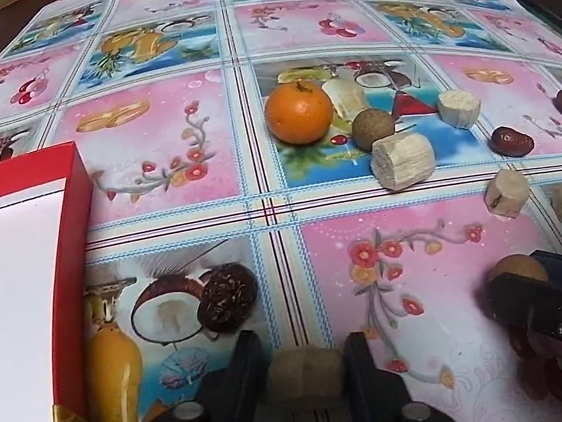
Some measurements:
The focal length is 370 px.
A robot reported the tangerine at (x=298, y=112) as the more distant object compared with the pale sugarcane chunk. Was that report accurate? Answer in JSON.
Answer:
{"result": "yes"}
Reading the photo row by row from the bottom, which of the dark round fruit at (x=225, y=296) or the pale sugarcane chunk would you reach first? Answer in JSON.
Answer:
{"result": "the pale sugarcane chunk"}
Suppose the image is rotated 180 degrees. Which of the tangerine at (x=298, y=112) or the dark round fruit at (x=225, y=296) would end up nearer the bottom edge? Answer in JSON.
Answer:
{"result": "the tangerine"}
